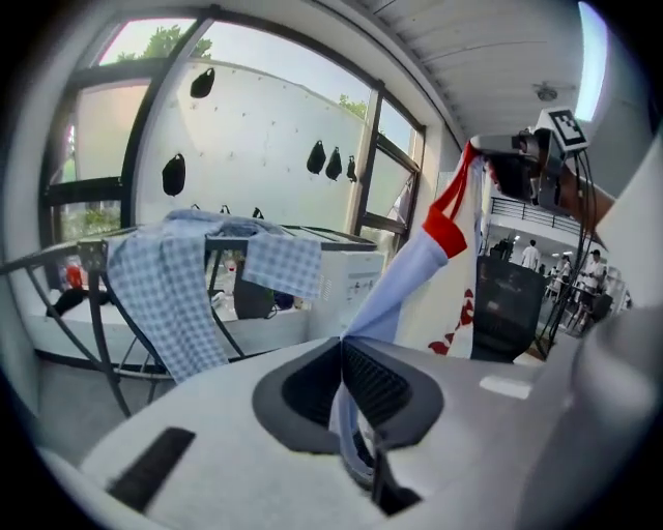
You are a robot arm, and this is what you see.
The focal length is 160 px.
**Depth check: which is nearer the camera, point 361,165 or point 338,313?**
Point 338,313

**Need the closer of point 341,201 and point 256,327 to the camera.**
Point 256,327

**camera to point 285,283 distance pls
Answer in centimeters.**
29.5 cm

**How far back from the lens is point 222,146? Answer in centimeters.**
72.1 cm

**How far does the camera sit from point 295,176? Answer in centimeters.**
106.1 cm

